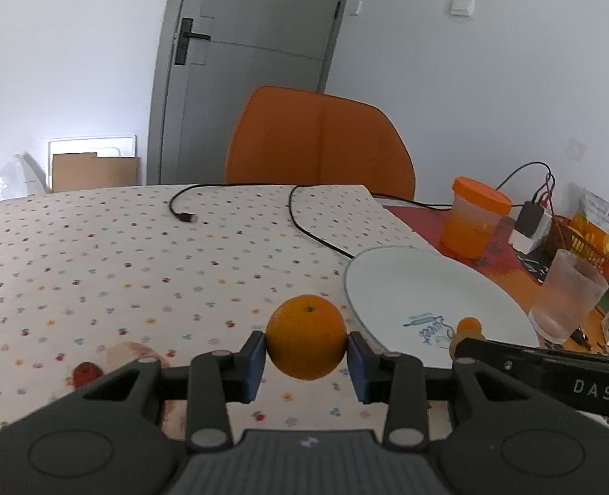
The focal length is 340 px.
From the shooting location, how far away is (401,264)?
0.359 meters

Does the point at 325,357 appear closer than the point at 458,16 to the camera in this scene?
Yes

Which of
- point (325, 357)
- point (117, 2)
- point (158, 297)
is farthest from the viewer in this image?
point (117, 2)

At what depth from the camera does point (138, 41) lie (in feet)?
3.913

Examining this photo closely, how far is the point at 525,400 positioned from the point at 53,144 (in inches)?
70.44

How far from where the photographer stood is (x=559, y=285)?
315 mm

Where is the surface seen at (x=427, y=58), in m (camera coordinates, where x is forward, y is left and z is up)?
(1.040, -0.448, 0.701)

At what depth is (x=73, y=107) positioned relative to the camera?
1207 millimetres

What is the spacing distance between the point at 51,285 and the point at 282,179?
538 millimetres

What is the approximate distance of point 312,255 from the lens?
385mm

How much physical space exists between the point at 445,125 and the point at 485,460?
3.824 ft

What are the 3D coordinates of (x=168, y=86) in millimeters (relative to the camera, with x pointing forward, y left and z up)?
(1355, 632, 756)

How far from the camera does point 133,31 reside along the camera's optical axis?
115.4 cm

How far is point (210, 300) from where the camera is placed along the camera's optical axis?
0.286m

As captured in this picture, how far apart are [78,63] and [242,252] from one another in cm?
149.0

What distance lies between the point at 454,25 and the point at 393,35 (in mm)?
340

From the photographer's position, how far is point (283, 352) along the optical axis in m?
0.133

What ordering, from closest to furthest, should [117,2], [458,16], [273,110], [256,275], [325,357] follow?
[325,357] < [256,275] < [273,110] < [458,16] < [117,2]

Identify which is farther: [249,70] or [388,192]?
[249,70]

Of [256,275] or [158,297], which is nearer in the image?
[158,297]

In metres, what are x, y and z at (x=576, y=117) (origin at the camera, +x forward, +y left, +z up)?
(0.601, -0.686, 0.340)

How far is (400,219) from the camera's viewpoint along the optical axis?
0.532 m

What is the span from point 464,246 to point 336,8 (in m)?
1.592
